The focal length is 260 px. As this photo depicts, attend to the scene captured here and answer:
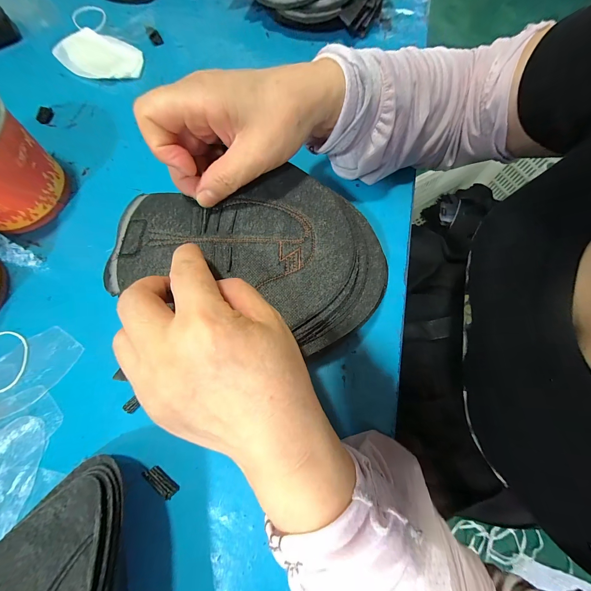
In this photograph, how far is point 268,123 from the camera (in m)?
0.161

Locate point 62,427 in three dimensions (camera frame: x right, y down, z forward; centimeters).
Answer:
(-19.8, 11.2, 21.8)

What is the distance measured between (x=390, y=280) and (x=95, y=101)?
0.425 meters

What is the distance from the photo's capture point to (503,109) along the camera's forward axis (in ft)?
0.701

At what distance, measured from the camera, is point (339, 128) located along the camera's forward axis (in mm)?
204

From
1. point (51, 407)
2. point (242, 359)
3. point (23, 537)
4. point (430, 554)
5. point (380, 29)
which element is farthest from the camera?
point (380, 29)

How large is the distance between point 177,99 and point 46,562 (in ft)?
1.053

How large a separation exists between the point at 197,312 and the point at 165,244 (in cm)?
10.4

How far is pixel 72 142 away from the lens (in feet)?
1.017

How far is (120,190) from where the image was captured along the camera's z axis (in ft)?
0.960

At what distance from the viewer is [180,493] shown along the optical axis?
0.671 feet

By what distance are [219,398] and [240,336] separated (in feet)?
0.100

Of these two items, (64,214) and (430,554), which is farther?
(64,214)

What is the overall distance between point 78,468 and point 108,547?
8.9 cm

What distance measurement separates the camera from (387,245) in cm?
27.1

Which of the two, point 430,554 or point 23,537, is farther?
point 23,537

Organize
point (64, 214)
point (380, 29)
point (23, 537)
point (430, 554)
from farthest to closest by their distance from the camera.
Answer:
point (380, 29)
point (64, 214)
point (23, 537)
point (430, 554)

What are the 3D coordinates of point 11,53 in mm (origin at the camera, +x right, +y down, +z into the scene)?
(-389, -331, 351)

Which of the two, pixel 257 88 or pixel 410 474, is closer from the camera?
pixel 257 88

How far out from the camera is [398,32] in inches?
14.47

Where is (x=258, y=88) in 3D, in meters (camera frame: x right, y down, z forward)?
(-0.022, -0.124, 0.154)

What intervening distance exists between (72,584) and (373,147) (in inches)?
15.75

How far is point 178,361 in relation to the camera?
4.52 inches
